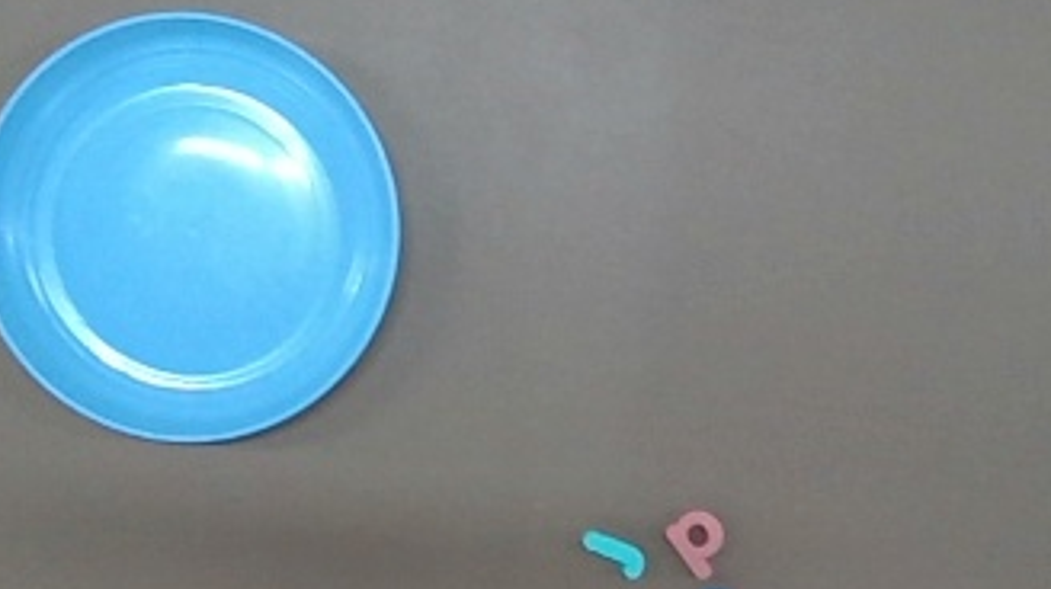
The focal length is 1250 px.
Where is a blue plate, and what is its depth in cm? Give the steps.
Pixel: (184, 187)
Opposite edges: (185, 14), (185, 440)
Size in pixels = 440 - 14 = 426 px
True size ≈ 19.9 cm
Depth = focal length * true size / size in pixels = 1250 * 19.9 / 426 = 58.4 cm
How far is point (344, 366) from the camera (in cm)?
58.6
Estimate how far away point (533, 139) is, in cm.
60.1
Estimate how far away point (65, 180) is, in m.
0.594
